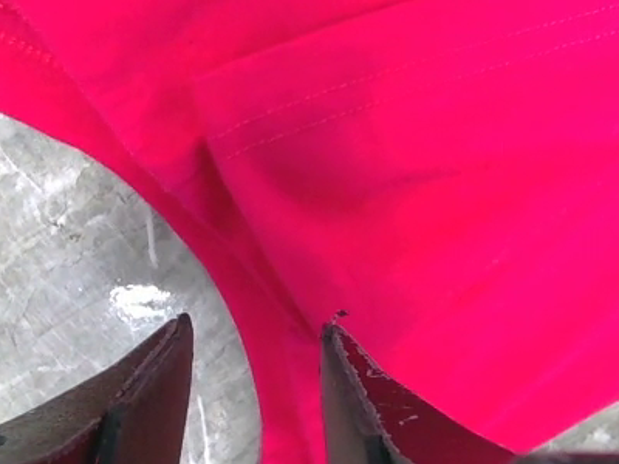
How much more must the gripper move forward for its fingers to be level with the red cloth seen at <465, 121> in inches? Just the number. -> 2.2
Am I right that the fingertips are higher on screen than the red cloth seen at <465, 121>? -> no
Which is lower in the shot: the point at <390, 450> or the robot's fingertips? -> the point at <390, 450>
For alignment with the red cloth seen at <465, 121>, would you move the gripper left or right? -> right
